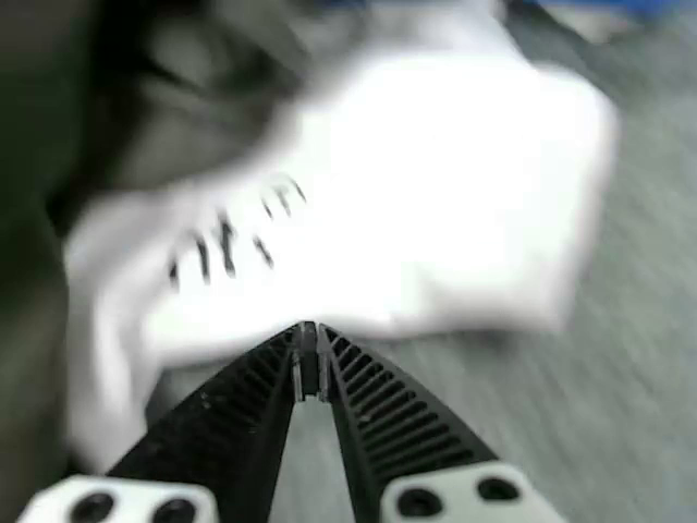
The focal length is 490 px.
the spot at (106, 369) depth from viewpoint ... 14.6 cm
the spot at (624, 86) depth from viewpoint ... 15.8 cm
the spot at (620, 147) depth from viewpoint ... 16.0 cm
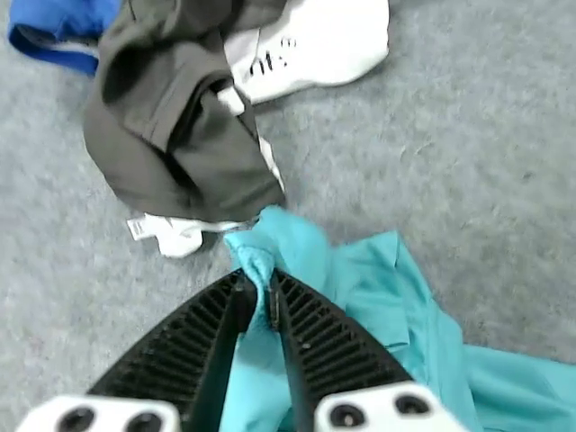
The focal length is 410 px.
the spot at (166, 294) depth from viewpoint ... 28.2 cm
the spot at (322, 15) depth from viewpoint ... 32.0 cm
the spot at (490, 33) depth from viewpoint ... 31.7 cm
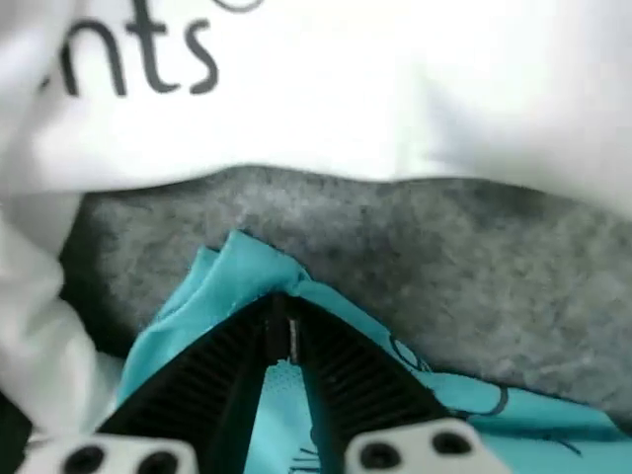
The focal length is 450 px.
the spot at (397, 206) depth from viewpoint ... 11.5 cm
the spot at (279, 119) depth from viewpoint ... 9.4 cm
the spot at (82, 147) depth from viewpoint ... 9.6 cm
